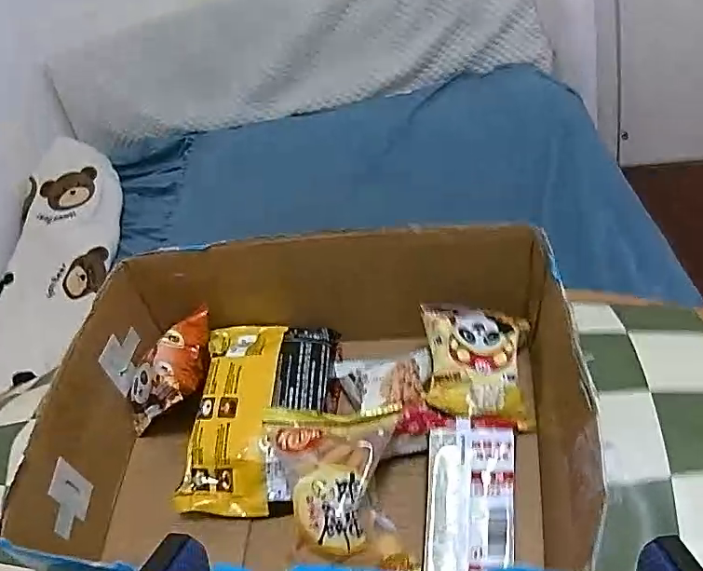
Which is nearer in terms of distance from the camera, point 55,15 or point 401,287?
point 401,287

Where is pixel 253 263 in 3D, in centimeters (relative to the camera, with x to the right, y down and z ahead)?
(-7.3, -1.8, 43.0)

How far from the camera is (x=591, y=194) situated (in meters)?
1.045

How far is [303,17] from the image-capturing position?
152.2 centimetres

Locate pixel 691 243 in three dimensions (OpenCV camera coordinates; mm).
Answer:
(1045, -166, 1575)

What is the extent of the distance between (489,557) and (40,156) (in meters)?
1.712

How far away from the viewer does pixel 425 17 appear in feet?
4.950

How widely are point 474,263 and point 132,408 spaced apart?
0.949 ft

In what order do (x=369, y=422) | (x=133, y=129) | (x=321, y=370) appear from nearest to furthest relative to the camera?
(x=369, y=422)
(x=321, y=370)
(x=133, y=129)

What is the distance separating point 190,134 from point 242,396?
57.83 inches

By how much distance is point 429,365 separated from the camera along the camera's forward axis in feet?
1.300

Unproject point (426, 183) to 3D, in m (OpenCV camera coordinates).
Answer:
(0.157, -0.219, 1.218)

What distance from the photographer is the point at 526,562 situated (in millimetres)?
305

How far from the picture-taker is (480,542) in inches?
12.17

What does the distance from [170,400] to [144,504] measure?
3.21 inches

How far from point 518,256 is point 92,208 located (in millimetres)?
1287

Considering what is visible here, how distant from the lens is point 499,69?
1560 mm

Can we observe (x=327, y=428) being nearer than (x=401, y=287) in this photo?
Yes

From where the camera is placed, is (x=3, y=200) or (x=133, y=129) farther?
(x=133, y=129)

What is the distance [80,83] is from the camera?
5.307ft

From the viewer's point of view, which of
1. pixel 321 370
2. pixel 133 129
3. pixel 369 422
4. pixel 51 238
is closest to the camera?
pixel 369 422

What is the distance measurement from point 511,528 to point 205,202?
125.1 centimetres

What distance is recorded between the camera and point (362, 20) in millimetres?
1523
